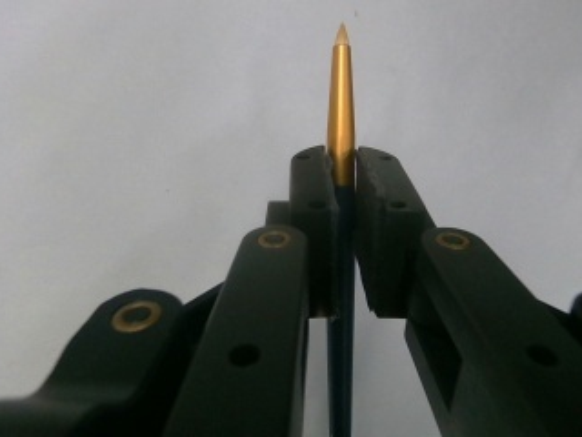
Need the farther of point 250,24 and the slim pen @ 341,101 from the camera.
point 250,24
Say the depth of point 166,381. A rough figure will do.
roughly 6 cm
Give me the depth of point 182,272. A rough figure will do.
roughly 15 cm
